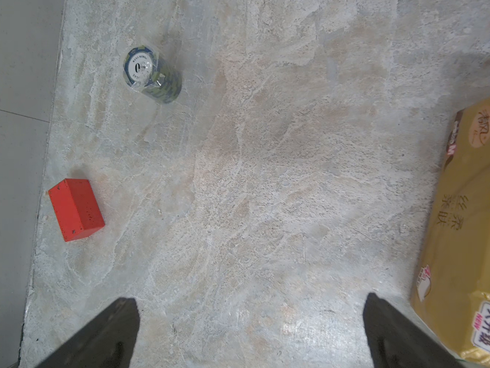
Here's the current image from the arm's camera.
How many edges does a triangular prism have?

A triangular prism has nine edges.

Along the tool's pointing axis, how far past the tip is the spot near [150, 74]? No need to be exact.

approximately 18 centimetres

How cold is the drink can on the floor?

Can't tell from a photo

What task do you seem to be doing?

I seem to be approaching objects on the floor, perhaps to pick one up, but nothing is gripped yet.

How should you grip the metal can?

Gently around its sides, keeping it upright

